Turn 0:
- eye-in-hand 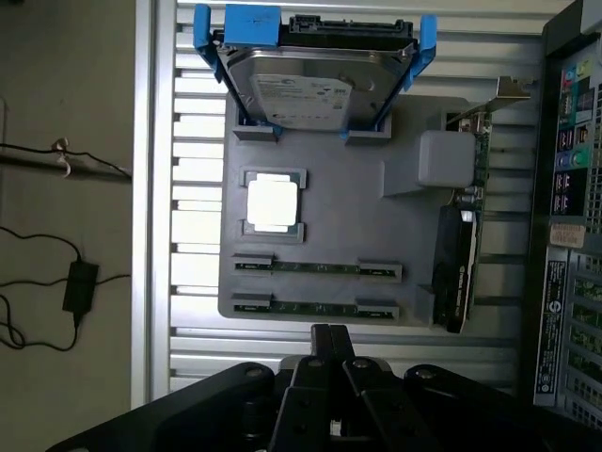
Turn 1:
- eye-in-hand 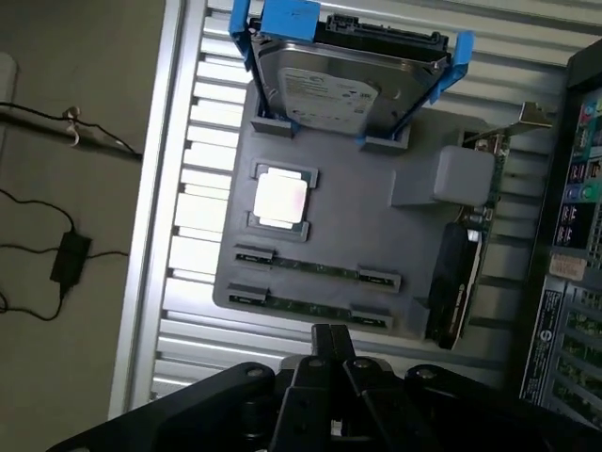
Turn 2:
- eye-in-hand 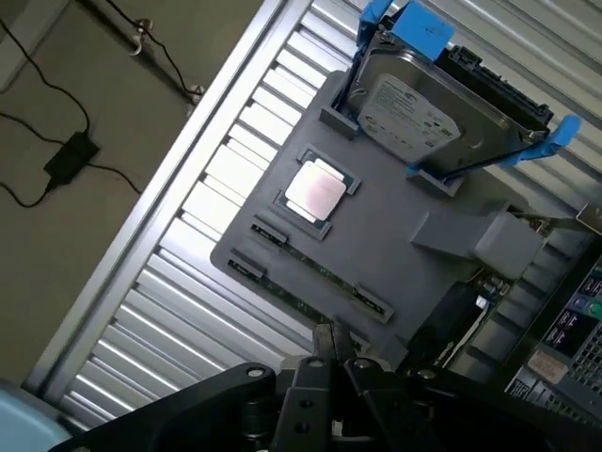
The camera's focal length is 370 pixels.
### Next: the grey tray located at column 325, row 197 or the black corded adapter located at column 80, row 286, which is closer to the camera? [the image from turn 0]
grey tray

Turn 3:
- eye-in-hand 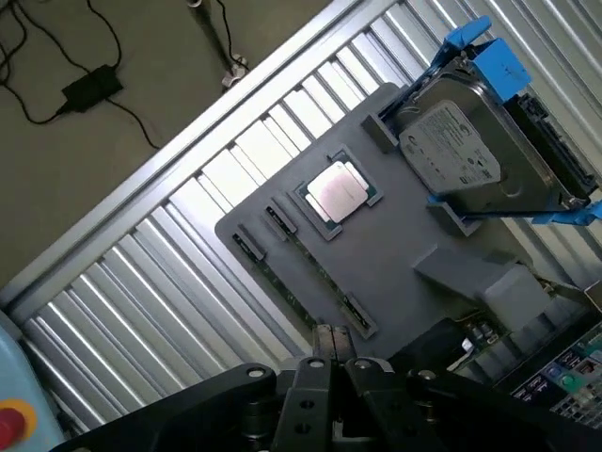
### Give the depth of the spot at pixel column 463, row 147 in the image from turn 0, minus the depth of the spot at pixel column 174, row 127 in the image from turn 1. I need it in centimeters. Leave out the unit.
-14.7

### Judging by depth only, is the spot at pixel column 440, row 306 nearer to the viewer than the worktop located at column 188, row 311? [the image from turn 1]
Yes

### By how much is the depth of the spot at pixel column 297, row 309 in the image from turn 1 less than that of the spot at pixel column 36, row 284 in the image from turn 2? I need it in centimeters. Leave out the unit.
85.9

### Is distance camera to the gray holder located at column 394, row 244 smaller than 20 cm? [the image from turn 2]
No

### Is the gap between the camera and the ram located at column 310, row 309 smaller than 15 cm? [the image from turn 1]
No

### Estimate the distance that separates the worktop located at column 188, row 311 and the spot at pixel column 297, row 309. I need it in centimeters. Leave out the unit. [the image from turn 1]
10.2

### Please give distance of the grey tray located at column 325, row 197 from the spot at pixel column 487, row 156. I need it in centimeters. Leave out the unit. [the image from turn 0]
13.3

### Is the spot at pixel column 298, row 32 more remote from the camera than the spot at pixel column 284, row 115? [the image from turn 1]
No

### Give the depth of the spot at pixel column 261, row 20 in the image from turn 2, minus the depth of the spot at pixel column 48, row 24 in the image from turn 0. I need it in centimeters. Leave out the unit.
-83.0

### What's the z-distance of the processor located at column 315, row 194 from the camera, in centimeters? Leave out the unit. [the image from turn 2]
31.5

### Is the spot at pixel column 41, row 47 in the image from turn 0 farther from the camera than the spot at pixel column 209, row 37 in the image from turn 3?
Yes

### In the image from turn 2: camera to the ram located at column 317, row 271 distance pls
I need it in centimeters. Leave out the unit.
33.1

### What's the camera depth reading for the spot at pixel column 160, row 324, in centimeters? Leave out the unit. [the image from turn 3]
34.2

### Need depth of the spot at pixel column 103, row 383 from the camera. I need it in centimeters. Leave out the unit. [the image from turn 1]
121.6

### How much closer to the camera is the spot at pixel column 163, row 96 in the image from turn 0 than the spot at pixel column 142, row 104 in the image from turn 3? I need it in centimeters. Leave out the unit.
80.1

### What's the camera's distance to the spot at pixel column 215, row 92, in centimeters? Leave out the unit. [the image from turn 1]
33.6

